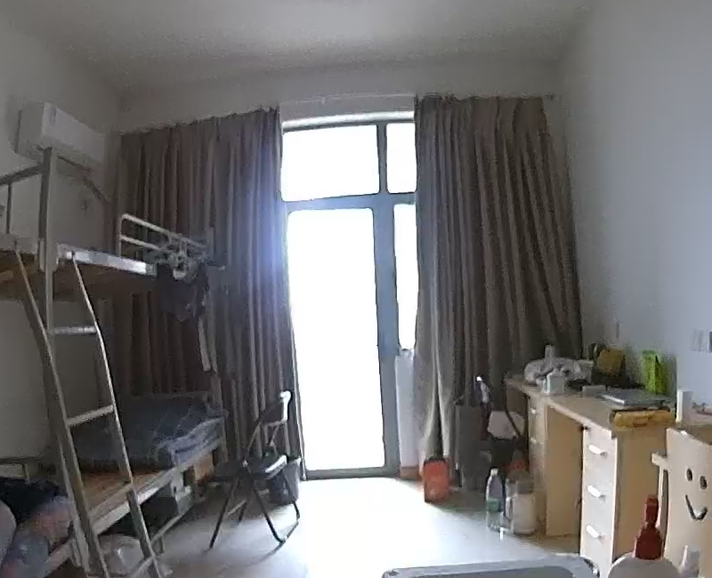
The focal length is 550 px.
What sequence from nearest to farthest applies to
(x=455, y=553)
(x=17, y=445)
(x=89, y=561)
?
1. (x=89, y=561)
2. (x=455, y=553)
3. (x=17, y=445)

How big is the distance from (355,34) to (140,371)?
2.764 metres

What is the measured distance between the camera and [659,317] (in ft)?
7.710

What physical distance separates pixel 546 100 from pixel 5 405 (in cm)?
400.5

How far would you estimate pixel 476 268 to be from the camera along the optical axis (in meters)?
3.630

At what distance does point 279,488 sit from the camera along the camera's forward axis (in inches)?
123.67

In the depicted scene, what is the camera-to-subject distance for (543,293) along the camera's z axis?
3578 millimetres

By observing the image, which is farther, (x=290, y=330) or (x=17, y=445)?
(x=290, y=330)

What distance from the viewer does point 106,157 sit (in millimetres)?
3791

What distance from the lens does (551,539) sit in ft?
7.734

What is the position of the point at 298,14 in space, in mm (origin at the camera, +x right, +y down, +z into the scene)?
(-411, -1780, 3199)

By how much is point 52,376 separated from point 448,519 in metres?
2.201

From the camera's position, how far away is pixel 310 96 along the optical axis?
3865mm

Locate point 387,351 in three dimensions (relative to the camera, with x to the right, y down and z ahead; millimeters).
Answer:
(220, 437, 3803)

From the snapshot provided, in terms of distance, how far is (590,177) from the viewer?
3225 mm

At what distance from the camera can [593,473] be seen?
1.795 m

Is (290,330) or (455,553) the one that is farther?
(290,330)

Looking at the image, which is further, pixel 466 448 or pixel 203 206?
pixel 203 206

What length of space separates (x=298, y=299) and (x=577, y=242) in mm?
1960

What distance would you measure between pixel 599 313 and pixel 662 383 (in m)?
0.948

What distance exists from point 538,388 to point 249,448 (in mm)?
1597

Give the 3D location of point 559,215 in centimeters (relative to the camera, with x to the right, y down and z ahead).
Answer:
(137.5, -55.5, 361.9)

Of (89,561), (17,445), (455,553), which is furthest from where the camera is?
(17,445)
